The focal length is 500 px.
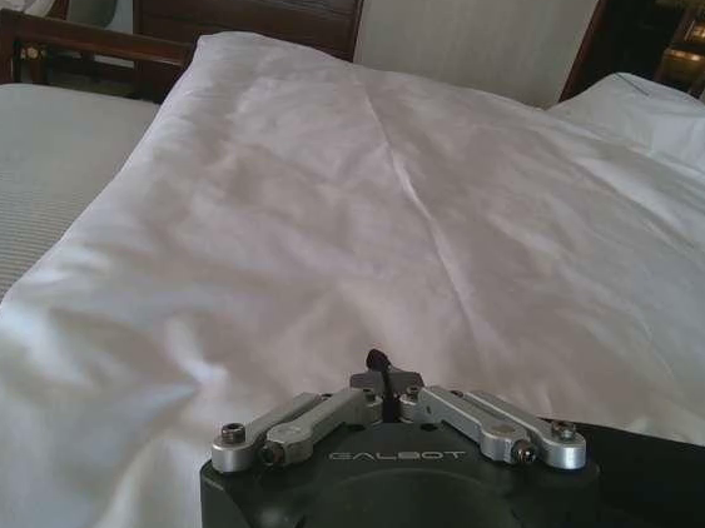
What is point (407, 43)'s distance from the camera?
3.17m

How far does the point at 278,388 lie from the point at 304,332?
5.5 centimetres

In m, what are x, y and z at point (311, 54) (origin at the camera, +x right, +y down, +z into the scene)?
(-0.102, -0.520, 1.228)

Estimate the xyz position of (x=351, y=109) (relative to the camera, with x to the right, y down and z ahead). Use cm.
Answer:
(-0.1, -24.7, 79.4)

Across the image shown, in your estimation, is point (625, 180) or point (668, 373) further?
point (625, 180)

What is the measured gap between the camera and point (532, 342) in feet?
1.13

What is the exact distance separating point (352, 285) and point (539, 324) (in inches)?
5.61

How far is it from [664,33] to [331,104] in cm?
320.5

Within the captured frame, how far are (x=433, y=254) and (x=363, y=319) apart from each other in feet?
0.35

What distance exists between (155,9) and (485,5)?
195.9cm

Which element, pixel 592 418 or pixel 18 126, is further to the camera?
pixel 18 126

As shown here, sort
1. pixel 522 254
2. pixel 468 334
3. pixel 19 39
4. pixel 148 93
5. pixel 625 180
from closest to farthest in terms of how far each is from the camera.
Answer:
pixel 468 334
pixel 522 254
pixel 625 180
pixel 19 39
pixel 148 93

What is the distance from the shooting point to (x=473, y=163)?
2.329ft

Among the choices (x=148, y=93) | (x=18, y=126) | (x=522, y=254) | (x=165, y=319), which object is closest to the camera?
(x=165, y=319)

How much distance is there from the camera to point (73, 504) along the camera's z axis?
18.8cm

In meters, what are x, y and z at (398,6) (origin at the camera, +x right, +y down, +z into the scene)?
(0.288, -1.591, 3.058)

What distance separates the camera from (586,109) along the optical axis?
4.669 feet

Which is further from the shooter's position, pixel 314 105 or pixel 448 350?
pixel 314 105

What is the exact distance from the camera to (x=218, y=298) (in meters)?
0.32

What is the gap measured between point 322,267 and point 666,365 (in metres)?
0.28

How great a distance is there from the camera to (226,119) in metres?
0.69

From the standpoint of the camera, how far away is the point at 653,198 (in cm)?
71.7

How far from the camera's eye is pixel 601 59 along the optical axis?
126.25 inches
